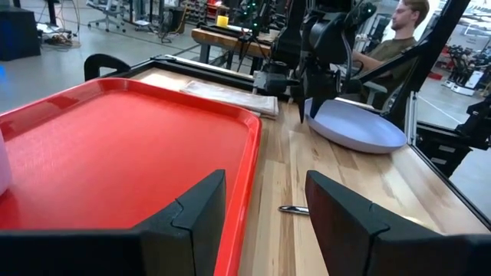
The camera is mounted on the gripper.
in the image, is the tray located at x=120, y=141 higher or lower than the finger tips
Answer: Higher
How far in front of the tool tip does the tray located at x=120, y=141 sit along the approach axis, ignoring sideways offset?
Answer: 25.9 cm
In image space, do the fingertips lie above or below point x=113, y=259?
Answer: Above
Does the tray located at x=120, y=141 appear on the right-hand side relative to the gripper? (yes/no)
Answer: No
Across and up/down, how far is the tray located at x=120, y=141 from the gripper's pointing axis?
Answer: 20.6 cm left, 7.6 cm down
